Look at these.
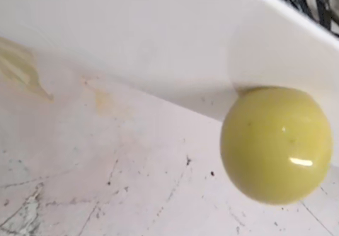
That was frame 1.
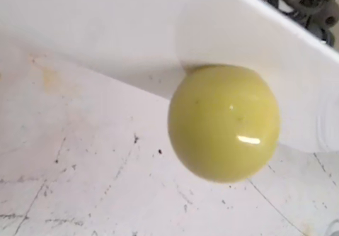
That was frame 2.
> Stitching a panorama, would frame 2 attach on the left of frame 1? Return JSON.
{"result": "no"}
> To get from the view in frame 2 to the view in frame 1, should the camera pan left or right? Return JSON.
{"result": "left"}
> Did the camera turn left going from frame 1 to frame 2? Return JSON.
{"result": "no"}
